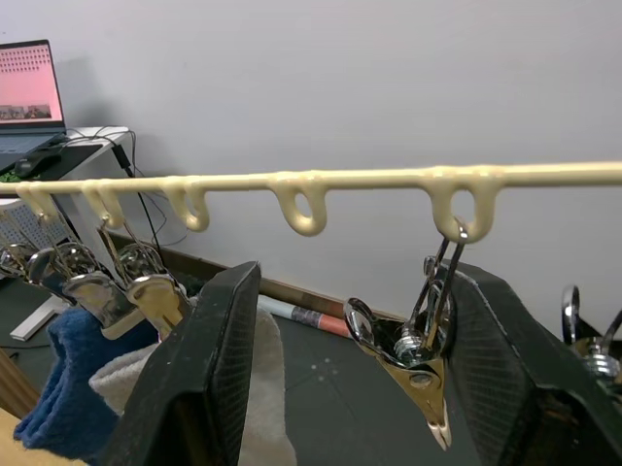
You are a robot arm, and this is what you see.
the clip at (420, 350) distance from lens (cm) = 9
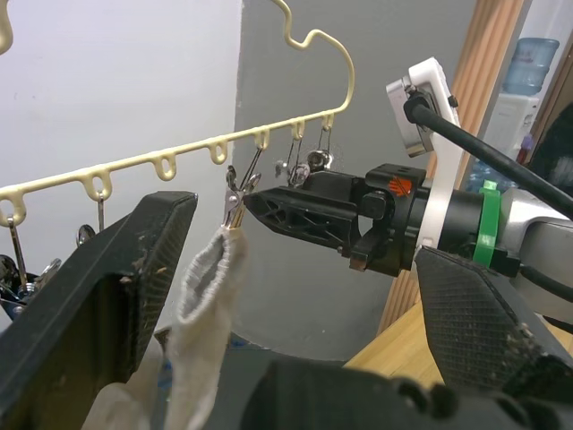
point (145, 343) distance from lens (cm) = 7
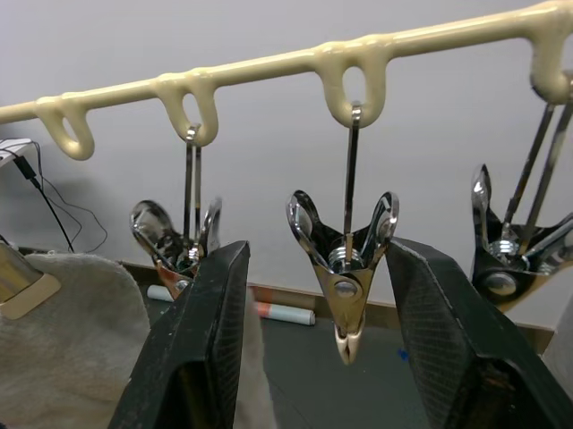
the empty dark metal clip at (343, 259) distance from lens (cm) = 11
